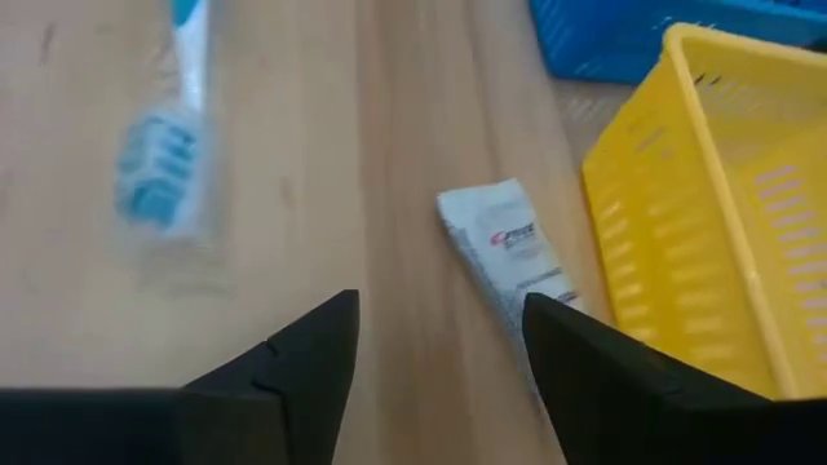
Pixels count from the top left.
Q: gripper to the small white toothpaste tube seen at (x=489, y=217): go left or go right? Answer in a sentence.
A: In the photo, the small white toothpaste tube seen at (x=489, y=217) is found to the right of the gripper.
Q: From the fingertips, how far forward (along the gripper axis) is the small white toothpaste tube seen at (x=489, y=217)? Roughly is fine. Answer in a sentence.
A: Looking down the gripper's axis, the fingertips are behind the small white toothpaste tube seen at (x=489, y=217) by 3cm.
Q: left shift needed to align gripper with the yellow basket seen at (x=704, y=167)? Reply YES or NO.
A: NO
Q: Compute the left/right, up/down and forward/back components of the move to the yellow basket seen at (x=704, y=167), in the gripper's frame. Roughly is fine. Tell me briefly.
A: It's 7cm right, 3cm up and 1cm forward.
